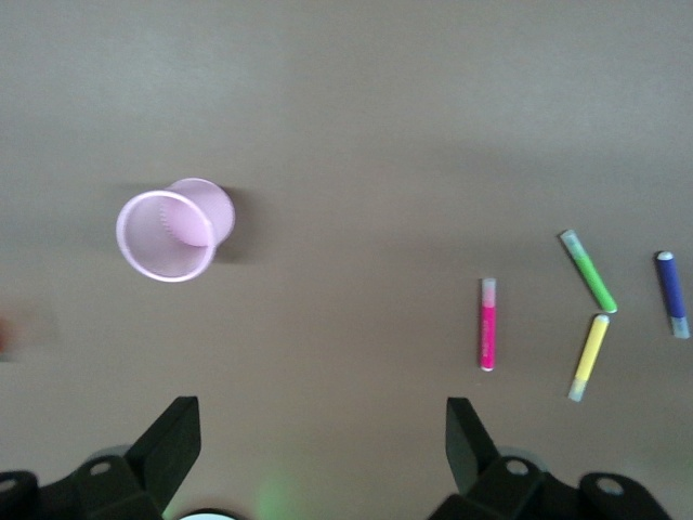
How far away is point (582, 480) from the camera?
9.9 centimetres

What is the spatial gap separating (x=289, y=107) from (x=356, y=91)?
7.4cm

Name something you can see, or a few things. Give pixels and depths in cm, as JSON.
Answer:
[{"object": "pale pink cup", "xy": [173, 230], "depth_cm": 48.5}, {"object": "pink marker", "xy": [487, 324], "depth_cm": 54.1}]

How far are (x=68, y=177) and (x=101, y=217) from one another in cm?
5.3

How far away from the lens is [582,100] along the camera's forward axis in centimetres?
45.7

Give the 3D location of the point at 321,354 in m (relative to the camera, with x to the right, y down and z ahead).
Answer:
(-0.038, 0.120, 0.557)

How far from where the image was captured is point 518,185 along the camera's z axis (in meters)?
0.488

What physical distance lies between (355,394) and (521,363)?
0.232m

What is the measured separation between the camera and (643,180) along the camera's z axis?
0.491 meters

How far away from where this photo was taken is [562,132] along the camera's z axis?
18.43 inches

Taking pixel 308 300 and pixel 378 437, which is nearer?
pixel 308 300

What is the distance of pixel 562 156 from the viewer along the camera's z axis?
47.8cm

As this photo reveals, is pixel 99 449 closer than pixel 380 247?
No

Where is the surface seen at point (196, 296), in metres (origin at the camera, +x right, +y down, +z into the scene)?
(-0.191, 0.040, 0.522)

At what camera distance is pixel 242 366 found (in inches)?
22.03

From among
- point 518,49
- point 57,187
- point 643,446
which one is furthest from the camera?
point 643,446

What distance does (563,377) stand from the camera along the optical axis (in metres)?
0.584

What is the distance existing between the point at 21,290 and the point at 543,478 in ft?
2.007
